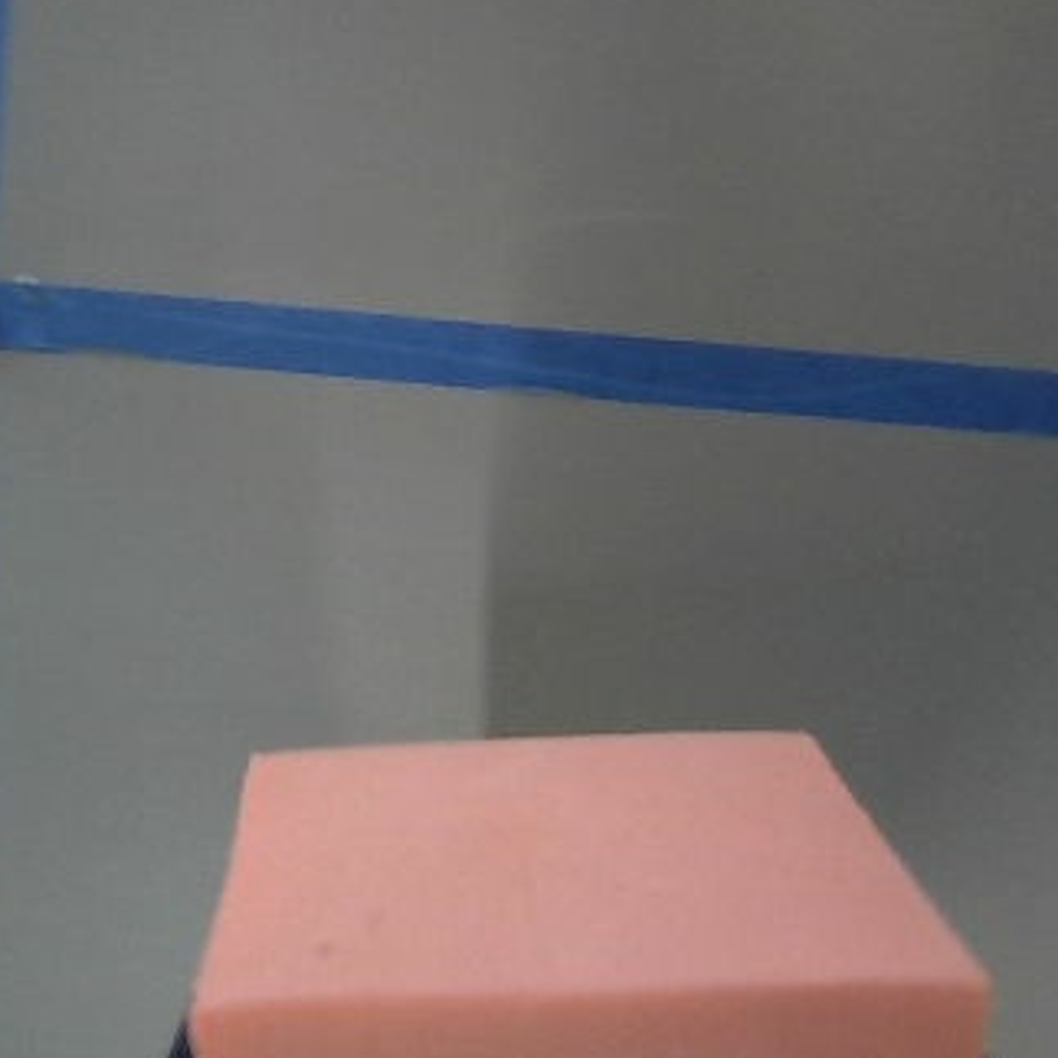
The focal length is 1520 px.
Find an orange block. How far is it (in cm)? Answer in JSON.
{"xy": [610, 1000], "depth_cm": 11.6}
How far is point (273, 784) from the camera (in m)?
0.158
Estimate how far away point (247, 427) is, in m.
0.229
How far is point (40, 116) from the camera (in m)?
0.225
